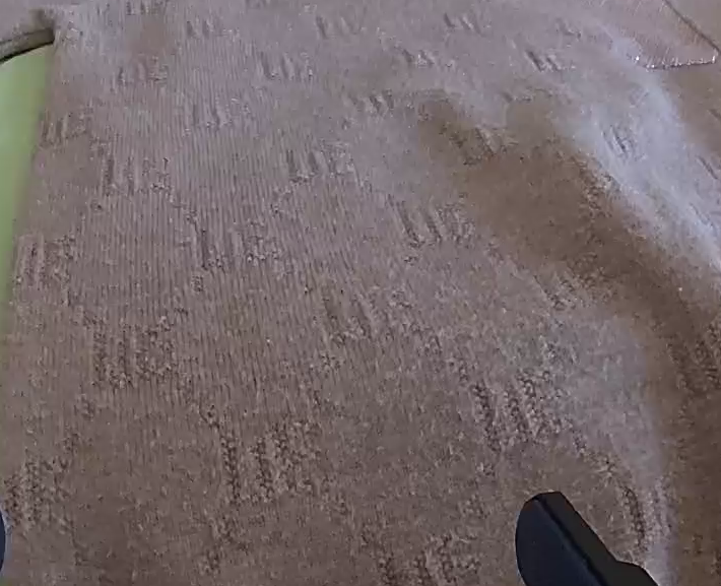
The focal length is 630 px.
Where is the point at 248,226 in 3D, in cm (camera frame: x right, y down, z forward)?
(-3.5, -2.1, 19.6)

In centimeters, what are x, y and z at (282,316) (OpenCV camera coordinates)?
(-2.1, 0.6, 17.2)

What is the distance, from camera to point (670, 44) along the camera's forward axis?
0.32 metres

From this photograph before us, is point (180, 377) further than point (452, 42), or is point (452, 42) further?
point (452, 42)

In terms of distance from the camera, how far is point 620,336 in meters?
0.17

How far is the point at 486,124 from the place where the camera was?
0.24 meters

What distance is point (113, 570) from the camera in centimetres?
12.8

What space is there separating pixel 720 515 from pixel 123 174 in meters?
0.22

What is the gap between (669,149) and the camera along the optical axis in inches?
9.93

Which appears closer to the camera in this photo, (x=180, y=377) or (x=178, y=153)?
(x=180, y=377)

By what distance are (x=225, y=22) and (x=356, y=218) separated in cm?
15.3

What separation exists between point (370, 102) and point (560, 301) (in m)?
0.12

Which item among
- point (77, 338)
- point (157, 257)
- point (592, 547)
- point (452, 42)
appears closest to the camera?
point (592, 547)

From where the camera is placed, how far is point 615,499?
14.4 cm

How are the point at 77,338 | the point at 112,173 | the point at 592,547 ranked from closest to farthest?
the point at 592,547
the point at 77,338
the point at 112,173

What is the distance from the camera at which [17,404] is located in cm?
15.1

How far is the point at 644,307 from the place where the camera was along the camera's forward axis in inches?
6.91

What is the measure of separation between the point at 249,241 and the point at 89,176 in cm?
7.0

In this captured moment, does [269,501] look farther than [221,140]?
No

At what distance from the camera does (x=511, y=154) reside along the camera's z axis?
22.3 centimetres

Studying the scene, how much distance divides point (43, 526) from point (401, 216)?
0.14 m

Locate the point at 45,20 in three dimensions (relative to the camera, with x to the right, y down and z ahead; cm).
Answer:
(-15.9, -14.6, 27.9)

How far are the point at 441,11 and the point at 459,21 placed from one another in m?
0.01
